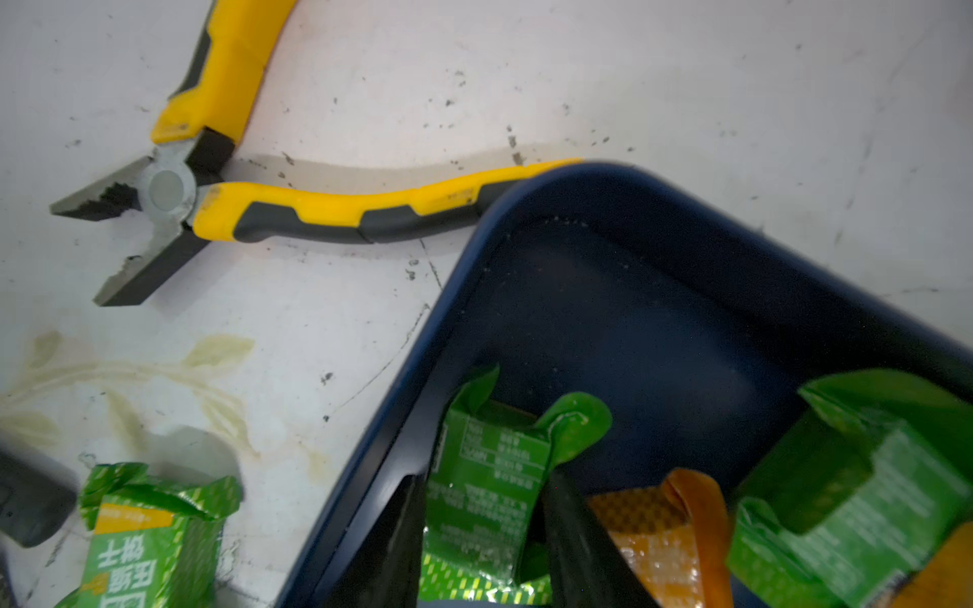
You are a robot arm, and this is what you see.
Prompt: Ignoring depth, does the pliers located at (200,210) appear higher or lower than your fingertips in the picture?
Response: Higher

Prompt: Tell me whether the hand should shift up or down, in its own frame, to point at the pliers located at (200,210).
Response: Up

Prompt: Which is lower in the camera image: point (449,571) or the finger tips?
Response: Point (449,571)

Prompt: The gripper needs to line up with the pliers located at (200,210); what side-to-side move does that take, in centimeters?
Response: Left 8.8 cm

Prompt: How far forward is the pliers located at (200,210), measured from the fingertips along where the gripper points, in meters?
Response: About 0.042 m

